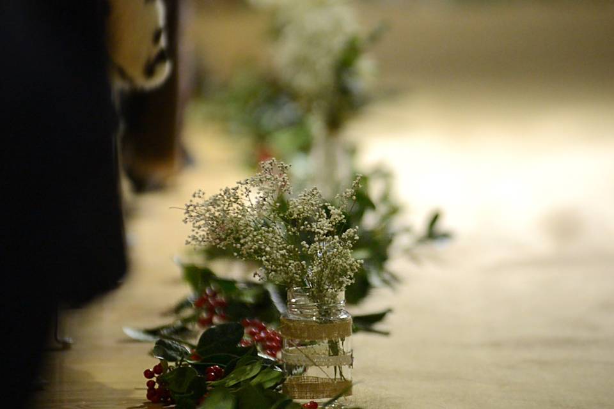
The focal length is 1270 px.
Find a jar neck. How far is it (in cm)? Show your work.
Location: (314, 306)
Endpoints: (288, 301), (345, 307)
Size in the image = √((345 - 288)² + (307 - 301)²) = 57 px
Physical size ≈ 5.2 cm
Depth = focal length × physical size / size in the image = 1270 × 5.2 / 57 = 115.9 cm
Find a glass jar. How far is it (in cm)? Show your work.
Location: (316, 346)
Endpoints: (308, 289), (320, 399)
Size in the image = √((320 - 308)² + (399 - 289)²) = 111 px
Physical size ≈ 9.9 cm
Depth = focal length × physical size / size in the image = 1270 × 9.9 / 111 = 113.3 cm
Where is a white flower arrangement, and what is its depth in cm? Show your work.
Location: (281, 231)
Endpoints: (192, 197), (361, 261)
Size in the image = √((361 - 192)² + (261 - 197)²) = 181 px
Physical size ≈ 16.2 cm
Depth = focal length × physical size / size in the image = 1270 × 16.2 / 181 = 113.7 cm
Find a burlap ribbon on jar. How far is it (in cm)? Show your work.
Location: (315, 330)
Endpoints: (279, 329), (351, 330)
Size in the image = √((351 - 279)² + (330 - 329)²) = 72 px
Physical size ≈ 6.4 cm
Depth = focal length × physical size / size in the image = 1270 × 6.4 / 72 = 112.9 cm
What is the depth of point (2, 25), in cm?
126.1
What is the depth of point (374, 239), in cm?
165.5
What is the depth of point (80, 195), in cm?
146.3
